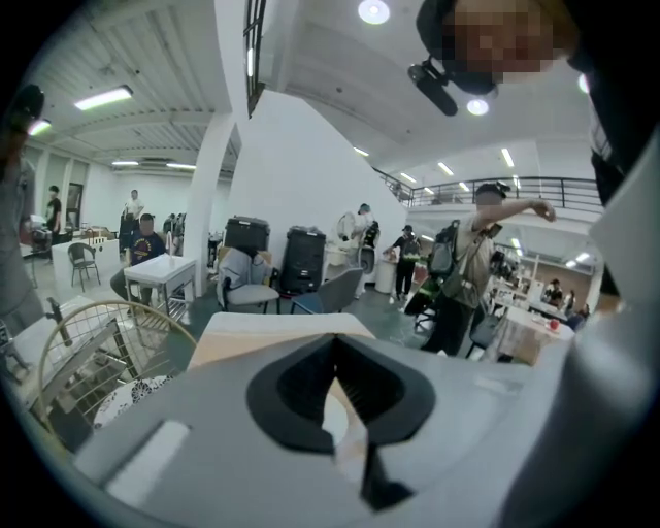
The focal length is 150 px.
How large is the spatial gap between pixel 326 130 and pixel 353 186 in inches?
49.39

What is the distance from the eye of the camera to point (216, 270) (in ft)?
8.042

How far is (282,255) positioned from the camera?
2705 millimetres

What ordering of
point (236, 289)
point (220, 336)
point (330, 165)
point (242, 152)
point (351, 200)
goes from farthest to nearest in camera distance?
point (351, 200), point (330, 165), point (242, 152), point (236, 289), point (220, 336)

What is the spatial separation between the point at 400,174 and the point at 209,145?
8.689 meters

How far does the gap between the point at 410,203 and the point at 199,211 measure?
6.878 meters

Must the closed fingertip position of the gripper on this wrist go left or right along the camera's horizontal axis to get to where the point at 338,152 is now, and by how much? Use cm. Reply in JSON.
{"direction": "right", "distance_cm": 15.8}

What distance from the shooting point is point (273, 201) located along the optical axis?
2478 mm

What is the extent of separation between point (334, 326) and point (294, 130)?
3.175m

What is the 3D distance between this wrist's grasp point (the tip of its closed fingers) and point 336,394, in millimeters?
342

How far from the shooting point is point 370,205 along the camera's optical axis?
3.306 metres

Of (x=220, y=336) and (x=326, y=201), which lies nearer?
(x=220, y=336)

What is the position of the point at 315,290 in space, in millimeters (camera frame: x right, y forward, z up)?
(-234, 2312, -514)

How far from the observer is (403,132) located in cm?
470.4

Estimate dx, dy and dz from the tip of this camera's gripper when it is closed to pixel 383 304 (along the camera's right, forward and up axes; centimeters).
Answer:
(95.5, 257.1, -83.1)

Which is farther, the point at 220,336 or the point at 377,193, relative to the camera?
the point at 377,193

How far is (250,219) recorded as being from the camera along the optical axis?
1927 millimetres

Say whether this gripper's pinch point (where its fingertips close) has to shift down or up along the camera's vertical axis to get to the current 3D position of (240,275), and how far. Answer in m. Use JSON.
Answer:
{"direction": "down", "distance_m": 0.131}

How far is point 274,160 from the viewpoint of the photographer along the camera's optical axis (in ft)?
7.638

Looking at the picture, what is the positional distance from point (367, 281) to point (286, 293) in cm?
218.7

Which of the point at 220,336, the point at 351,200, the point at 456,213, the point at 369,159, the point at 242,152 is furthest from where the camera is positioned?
the point at 369,159

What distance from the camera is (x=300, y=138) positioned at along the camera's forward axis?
2.400m

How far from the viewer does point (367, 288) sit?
352.9 cm

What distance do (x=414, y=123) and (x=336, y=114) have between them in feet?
9.528

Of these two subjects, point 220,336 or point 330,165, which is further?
point 330,165

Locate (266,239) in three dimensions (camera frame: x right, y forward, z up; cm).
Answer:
(-88.0, 203.8, 23.2)

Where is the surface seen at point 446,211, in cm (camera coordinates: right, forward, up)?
(363.5, 411.4, 140.6)
